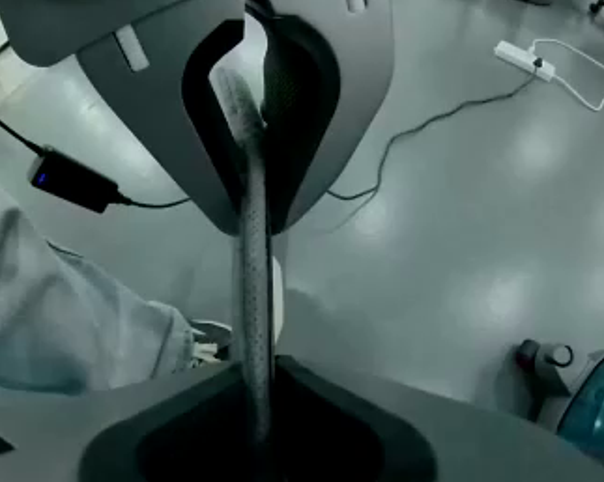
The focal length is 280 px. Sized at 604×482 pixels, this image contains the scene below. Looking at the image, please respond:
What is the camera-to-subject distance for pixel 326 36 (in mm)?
90

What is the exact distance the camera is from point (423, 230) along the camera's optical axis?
0.532 meters

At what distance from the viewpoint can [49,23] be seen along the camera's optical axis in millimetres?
56

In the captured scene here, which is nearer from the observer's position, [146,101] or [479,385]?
[146,101]

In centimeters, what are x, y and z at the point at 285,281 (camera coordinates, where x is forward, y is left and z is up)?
(52.1, 3.0, -7.5)

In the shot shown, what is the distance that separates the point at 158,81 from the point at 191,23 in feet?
0.080

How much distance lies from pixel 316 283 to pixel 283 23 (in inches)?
18.02

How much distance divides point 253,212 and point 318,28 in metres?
0.076

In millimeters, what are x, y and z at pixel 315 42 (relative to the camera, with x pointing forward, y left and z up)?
(93, -7, 75)

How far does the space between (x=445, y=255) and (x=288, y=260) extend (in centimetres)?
29.7

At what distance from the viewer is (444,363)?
17.57 inches

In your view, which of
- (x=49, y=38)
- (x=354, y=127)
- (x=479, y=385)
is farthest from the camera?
(x=479, y=385)

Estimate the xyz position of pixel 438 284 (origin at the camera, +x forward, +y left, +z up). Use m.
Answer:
(0.499, -0.249, -0.082)

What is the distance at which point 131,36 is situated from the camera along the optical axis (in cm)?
7.2

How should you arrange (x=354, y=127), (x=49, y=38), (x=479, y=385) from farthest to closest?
(x=479, y=385)
(x=354, y=127)
(x=49, y=38)

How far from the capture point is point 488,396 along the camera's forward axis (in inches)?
16.36

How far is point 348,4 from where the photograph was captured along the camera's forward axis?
0.084 metres

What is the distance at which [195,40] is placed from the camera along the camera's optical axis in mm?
80

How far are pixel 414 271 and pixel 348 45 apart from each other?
47.4cm

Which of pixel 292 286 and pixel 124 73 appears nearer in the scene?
pixel 124 73

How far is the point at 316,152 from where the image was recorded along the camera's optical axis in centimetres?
11.7

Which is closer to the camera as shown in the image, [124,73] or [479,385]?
[124,73]

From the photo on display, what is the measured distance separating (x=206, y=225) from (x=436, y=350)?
1.602ft
